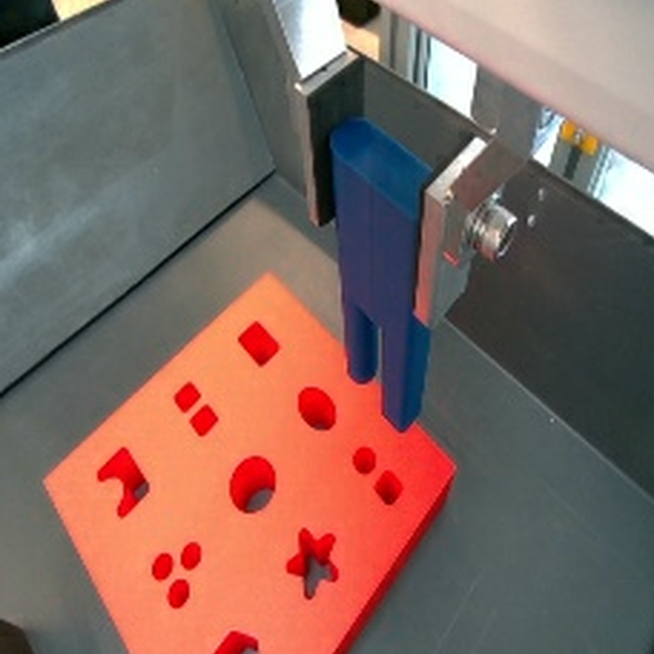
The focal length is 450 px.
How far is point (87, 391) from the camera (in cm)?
43.4
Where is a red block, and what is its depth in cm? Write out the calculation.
Position in the image: (205, 540)
Endpoints: (129, 401), (355, 633)
Apparent size = sqrt((355 - 129)**2 + (633 - 401)**2) = 324 px
Actual size ~ 23.0 cm
Depth = focal length * actual size / apparent size = 450 * 23.0 / 324 = 31.9 cm
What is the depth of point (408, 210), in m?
0.121
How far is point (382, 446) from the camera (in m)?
0.357
